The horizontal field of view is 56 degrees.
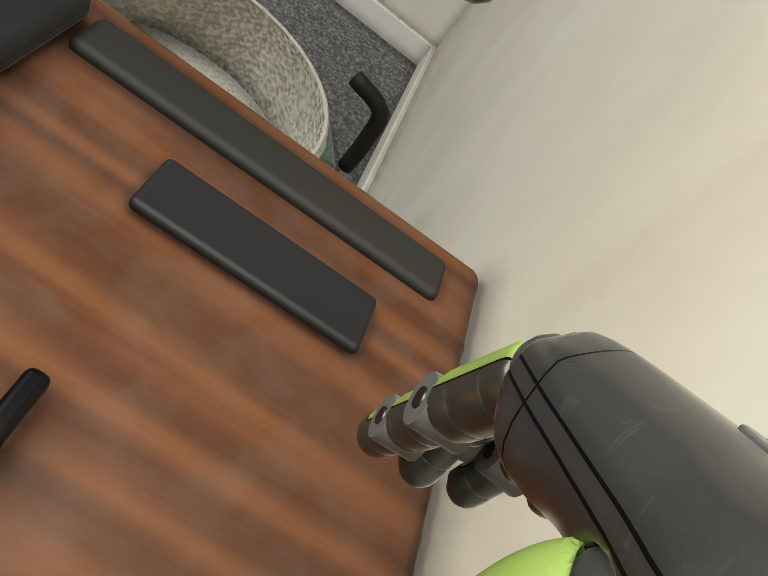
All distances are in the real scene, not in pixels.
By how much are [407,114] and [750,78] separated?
158.2 cm

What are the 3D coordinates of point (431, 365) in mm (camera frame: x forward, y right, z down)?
(566, 38, 61)

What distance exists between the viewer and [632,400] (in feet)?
0.359

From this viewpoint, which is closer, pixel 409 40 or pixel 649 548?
pixel 649 548

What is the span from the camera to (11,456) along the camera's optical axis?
1.168ft

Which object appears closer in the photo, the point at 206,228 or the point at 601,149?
the point at 206,228

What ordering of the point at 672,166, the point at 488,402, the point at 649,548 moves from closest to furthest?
1. the point at 649,548
2. the point at 488,402
3. the point at 672,166

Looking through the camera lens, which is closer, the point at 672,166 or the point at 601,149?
the point at 672,166

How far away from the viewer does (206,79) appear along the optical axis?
0.606 m

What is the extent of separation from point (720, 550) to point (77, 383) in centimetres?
38.0

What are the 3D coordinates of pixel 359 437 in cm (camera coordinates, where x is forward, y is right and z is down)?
(21.6, -0.7, 4.5)

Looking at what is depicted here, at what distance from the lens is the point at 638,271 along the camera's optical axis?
448mm

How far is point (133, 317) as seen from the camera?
43.9 centimetres

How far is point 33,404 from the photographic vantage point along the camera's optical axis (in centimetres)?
34.4

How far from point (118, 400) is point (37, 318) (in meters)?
0.065

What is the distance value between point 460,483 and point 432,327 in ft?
1.224

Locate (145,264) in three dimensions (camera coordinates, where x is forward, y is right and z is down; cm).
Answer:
(46.5, -15.5, -1.5)

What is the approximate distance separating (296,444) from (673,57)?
44.6 cm

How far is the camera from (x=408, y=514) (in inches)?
18.62

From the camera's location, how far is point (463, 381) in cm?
16.1

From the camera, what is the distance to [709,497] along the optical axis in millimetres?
85

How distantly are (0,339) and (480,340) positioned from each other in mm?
358

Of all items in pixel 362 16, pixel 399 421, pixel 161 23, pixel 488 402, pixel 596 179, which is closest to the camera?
pixel 488 402
